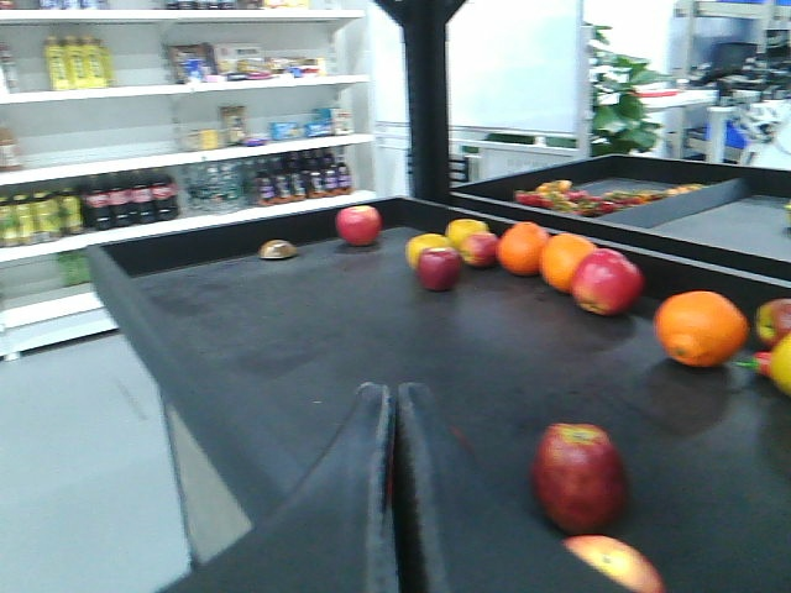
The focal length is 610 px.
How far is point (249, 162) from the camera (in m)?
3.078
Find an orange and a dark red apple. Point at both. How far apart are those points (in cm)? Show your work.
Orange: pixel (701, 328), depth ~ 71.5 cm
Dark red apple: pixel (577, 476), depth ~ 46.8 cm
Gap in the image plane ~ 23.6 cm
Depth gap = 71.5 - 46.8 = 24.7 cm
Total distance = sqrt(gap in the image plane**2 + depth gap**2) = sqrt(23.6**2 + 24.7**2) = 34.2 cm
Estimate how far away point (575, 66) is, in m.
1.824
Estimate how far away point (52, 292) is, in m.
2.806
